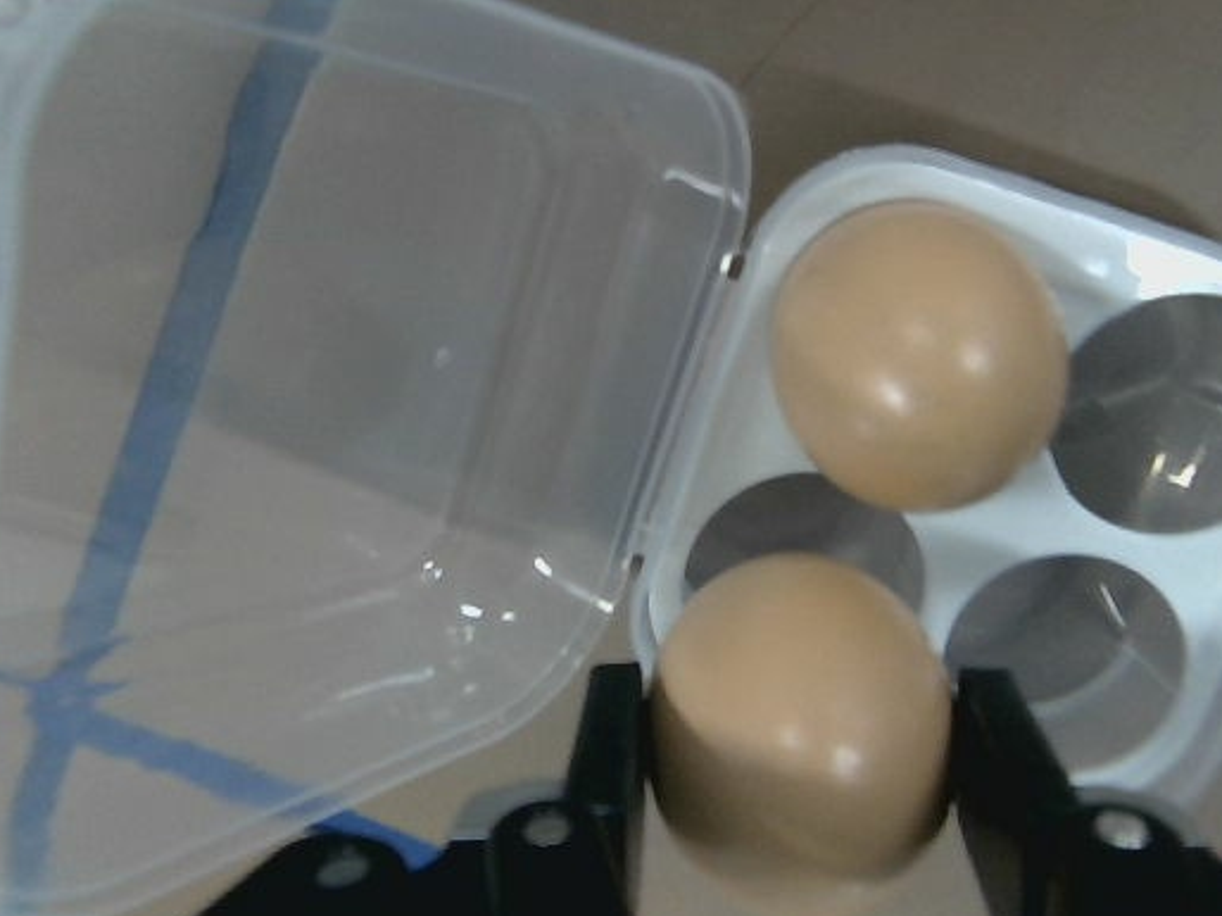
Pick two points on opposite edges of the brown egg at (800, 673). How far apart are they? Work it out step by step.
True span ~ 4.3 cm
Edge pixels: (800, 555), (800, 891)
Span in pixels = 891 - 555 = 336 px
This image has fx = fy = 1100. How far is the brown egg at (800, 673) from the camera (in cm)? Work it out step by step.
Depth = focal length * true span / span in pixels = 1100 * 4.3 / 336 = 14.1 cm
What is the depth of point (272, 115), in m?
0.193
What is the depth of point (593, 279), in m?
0.199
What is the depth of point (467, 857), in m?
0.107
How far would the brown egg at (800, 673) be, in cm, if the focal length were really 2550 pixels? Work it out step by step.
Depth = focal length * true span / span in pixels = 2550 * 4.3 / 336 = 32.6 cm
